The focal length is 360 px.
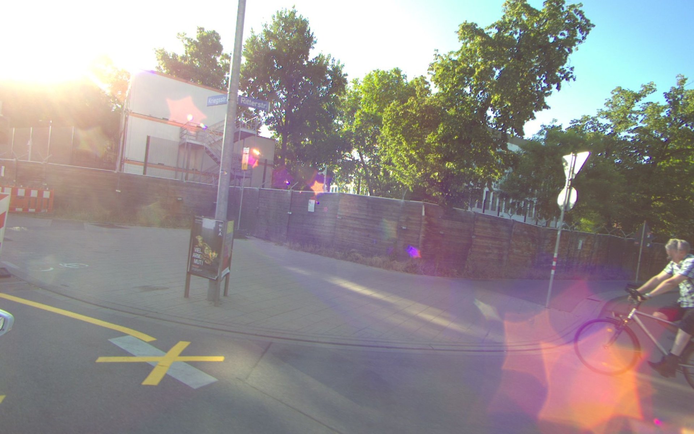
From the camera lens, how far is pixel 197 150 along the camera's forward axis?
79.1 feet

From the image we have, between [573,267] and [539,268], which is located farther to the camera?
[573,267]

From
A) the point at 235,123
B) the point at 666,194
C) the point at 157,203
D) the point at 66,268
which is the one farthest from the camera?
the point at 666,194

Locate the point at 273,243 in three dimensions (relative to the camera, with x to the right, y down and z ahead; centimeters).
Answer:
(-307, 67, 1451)

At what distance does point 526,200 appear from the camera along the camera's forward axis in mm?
18821

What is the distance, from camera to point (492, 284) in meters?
11.4

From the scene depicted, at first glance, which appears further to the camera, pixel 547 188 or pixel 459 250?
pixel 547 188

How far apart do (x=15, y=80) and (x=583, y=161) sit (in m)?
43.9

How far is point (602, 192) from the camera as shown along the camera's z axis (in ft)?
58.4

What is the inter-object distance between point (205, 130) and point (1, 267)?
17.3 metres

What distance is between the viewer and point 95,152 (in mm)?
69868

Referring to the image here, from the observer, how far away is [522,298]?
963 centimetres

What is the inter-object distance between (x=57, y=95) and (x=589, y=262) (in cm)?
3852

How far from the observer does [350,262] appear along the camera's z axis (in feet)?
38.5

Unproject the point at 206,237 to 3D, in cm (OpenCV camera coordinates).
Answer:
(-217, 16, 544)

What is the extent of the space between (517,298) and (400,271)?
10.9ft

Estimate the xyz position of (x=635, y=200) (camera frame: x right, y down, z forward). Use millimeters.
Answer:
(18003, -1611, 22359)

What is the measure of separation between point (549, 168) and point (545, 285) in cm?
757

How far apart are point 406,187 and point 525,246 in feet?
20.9

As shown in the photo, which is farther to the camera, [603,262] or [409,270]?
[603,262]

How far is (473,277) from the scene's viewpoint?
12.2m

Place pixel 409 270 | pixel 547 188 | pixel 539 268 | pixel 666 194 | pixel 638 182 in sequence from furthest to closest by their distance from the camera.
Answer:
pixel 638 182
pixel 666 194
pixel 547 188
pixel 539 268
pixel 409 270

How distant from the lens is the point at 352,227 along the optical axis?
1237 cm
